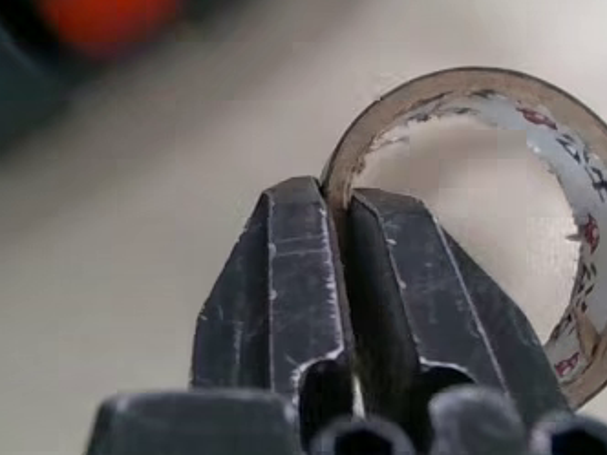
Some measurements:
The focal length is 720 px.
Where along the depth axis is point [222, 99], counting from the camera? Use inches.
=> 5.1 inches
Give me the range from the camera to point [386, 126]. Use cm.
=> 11.1 centimeters
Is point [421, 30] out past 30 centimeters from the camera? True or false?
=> false
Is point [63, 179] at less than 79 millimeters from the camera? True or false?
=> false
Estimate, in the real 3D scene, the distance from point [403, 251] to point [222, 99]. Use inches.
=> 2.4 inches
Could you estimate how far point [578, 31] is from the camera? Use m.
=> 0.130 meters
